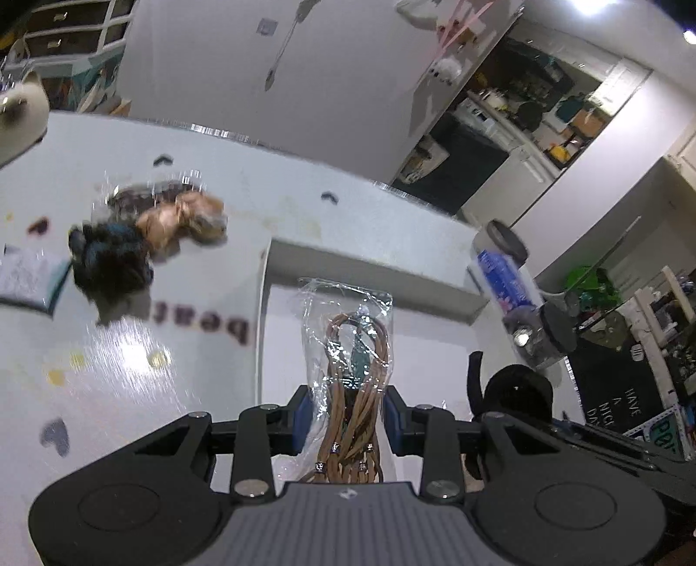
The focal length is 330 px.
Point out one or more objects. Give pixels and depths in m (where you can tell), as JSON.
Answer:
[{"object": "paper card", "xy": [26, 279]}, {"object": "white open box", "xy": [374, 270], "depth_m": 0.366}, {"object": "blue-labelled container", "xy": [505, 279], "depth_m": 0.494}]

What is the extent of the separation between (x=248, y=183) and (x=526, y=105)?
305.2cm

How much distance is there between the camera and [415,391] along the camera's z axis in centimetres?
34.8

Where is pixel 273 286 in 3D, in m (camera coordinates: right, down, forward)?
(-0.078, -0.033, 0.338)

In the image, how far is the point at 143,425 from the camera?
20.9 centimetres

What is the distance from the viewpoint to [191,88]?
2.652 feet

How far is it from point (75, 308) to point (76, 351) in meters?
0.044

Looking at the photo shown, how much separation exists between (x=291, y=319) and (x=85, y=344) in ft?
0.674

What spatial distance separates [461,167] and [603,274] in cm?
111.4

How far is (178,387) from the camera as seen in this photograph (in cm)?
24.0

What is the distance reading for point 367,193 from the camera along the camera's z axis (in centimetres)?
54.1

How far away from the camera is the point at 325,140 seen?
3.488ft

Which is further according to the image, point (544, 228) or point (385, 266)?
point (544, 228)

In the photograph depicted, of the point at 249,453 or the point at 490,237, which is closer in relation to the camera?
the point at 249,453

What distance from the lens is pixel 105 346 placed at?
0.730 ft

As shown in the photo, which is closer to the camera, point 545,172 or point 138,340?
point 138,340

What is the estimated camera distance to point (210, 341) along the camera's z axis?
0.906ft

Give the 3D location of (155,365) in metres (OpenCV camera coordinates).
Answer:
(-0.162, 0.040, 0.239)
